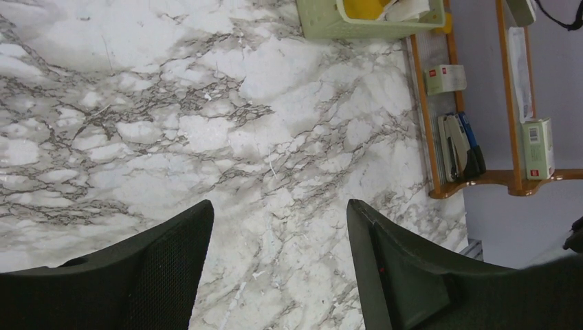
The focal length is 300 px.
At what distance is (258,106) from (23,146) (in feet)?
0.759

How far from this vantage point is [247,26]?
37.1 cm

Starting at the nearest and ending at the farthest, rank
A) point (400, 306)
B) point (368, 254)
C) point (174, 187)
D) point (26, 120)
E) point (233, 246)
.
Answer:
point (400, 306)
point (368, 254)
point (26, 120)
point (174, 187)
point (233, 246)

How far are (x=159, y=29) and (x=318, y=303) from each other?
1.336 ft

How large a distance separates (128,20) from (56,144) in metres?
0.135

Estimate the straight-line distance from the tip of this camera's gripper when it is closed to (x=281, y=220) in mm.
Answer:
255

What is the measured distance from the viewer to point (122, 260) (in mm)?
75

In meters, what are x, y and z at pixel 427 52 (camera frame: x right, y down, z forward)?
(0.288, -0.251, 0.641)

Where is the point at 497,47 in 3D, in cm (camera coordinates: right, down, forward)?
(45.4, -27.0, 65.8)

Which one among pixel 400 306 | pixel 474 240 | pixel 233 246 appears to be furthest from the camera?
pixel 474 240

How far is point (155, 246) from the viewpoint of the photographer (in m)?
0.087

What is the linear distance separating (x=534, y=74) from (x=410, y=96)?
0.274 meters

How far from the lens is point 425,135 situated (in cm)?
61.6

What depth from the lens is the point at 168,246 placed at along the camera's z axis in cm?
9.3

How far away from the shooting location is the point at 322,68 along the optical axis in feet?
1.483

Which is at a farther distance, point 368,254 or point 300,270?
point 300,270

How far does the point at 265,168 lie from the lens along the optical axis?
38.4cm

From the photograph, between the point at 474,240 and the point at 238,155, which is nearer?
the point at 238,155

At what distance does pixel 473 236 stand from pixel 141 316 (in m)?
0.902

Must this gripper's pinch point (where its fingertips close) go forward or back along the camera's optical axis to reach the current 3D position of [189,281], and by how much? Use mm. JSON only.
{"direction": "back", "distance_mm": 37}

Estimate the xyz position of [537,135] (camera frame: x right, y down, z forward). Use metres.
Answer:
(0.456, -0.062, 0.553)

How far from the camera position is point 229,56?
355 mm

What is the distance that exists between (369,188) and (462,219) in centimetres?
38.8

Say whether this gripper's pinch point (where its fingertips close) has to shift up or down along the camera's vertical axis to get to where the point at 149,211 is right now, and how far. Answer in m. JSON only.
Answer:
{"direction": "down", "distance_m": 0.024}

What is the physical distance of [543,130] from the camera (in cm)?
54.8

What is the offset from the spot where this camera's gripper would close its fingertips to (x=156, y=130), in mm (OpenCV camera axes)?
(-133, -57, 153)

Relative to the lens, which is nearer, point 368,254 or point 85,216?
point 368,254
